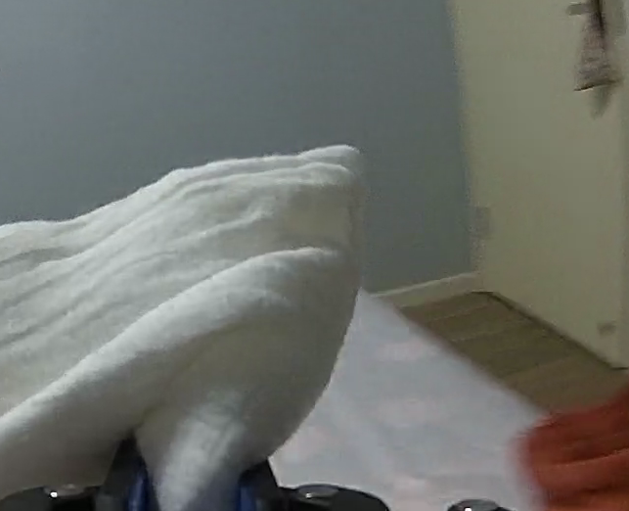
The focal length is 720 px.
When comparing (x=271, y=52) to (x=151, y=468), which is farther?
(x=271, y=52)

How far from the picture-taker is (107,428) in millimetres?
117

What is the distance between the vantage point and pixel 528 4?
194.6 cm

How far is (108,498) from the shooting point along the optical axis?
9.3cm

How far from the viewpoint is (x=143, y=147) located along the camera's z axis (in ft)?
7.069

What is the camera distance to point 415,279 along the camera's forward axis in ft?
8.277

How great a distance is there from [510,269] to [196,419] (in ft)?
7.766

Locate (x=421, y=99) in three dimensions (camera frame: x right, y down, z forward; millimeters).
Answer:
(363, -515, 2385)

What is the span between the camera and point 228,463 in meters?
0.112

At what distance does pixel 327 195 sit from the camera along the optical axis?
0.138m

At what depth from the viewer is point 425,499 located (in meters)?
0.724

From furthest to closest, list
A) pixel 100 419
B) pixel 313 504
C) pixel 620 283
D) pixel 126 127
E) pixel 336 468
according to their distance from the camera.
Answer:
1. pixel 126 127
2. pixel 620 283
3. pixel 336 468
4. pixel 100 419
5. pixel 313 504

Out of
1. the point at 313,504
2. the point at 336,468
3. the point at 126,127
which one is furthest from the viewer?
the point at 126,127

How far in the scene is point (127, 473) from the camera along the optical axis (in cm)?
10.4

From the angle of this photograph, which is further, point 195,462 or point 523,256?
point 523,256

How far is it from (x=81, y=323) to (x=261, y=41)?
2.176 m

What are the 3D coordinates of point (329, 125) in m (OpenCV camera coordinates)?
(0.052, -0.412, 2.315)

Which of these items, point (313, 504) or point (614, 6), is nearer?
point (313, 504)

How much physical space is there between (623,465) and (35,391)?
0.352 metres

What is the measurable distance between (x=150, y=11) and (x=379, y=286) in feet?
3.830

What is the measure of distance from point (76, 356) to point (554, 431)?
15.48 inches

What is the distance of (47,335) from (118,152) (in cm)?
210.2

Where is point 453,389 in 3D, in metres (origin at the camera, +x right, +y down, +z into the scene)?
(0.190, 0.176, 0.962)
